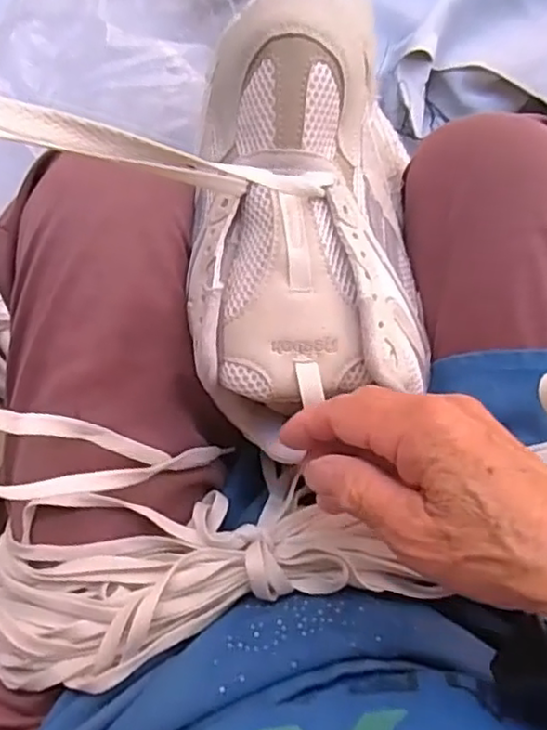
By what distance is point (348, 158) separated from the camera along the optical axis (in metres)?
0.32

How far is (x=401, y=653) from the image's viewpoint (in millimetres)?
300

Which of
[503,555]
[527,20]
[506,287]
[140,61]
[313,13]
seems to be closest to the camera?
[503,555]

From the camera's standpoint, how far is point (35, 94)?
0.55 metres

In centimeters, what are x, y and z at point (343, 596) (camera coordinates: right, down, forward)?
(3.4, 11.4, 32.8)

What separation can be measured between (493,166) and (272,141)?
0.12 meters

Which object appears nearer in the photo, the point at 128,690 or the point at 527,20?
the point at 128,690

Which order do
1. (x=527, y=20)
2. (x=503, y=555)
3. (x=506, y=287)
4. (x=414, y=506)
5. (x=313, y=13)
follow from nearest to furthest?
(x=503, y=555)
(x=414, y=506)
(x=313, y=13)
(x=506, y=287)
(x=527, y=20)

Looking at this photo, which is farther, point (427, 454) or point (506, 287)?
point (506, 287)

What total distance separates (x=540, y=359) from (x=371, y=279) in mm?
94

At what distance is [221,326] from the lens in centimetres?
30.3

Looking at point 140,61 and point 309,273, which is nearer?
point 309,273

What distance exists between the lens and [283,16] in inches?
11.49

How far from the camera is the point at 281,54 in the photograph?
0.29 meters

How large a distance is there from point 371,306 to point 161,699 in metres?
0.20

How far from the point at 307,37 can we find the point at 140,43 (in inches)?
12.35

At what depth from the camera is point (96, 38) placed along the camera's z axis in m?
0.53

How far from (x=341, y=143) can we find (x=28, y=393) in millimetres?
201

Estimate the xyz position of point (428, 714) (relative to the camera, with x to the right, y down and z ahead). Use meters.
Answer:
(0.059, 0.132, 0.253)

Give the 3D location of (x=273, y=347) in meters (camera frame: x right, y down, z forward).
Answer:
(0.000, -0.008, 0.298)

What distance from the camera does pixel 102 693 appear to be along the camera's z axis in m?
0.31

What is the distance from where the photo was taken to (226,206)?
30.6cm

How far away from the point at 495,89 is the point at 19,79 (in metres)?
0.54
